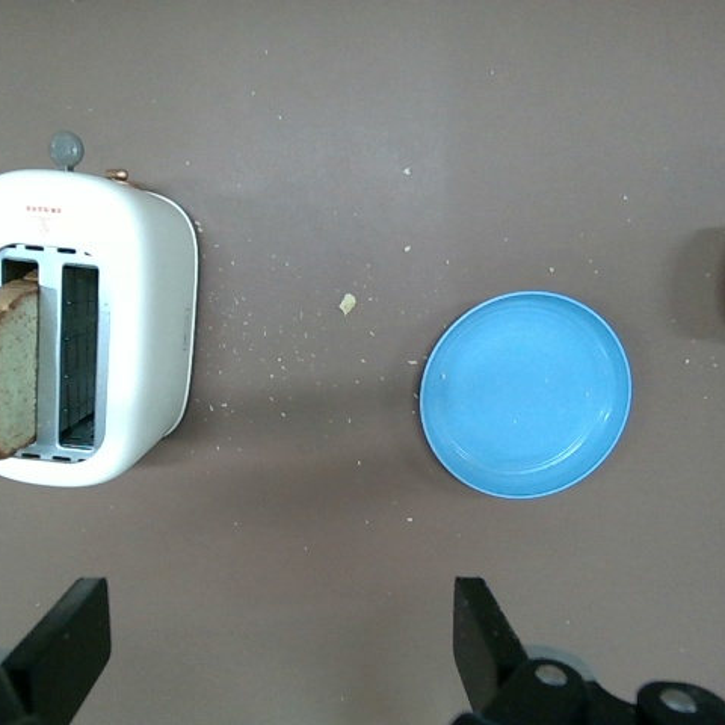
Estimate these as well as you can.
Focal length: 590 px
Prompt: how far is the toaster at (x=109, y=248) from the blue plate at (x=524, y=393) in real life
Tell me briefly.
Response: Around 392 mm, point to point.

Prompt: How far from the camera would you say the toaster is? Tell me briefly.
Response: 387 mm.

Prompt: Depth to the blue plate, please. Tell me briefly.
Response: 561 mm, roughly.

